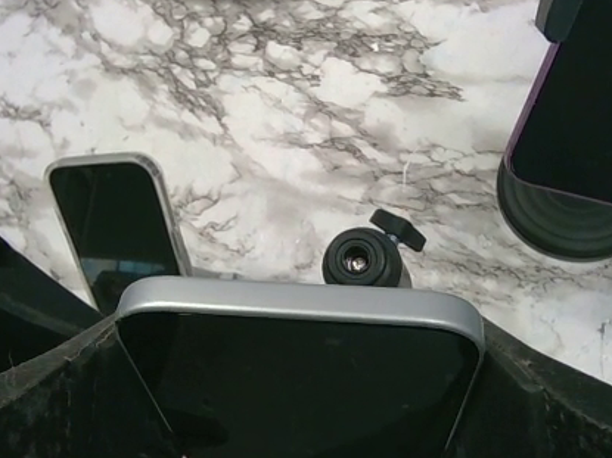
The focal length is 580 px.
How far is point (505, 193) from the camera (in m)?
0.419
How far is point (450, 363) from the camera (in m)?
0.114
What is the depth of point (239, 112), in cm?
51.0
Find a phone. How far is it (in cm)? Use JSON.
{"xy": [313, 398], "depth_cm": 12.8}
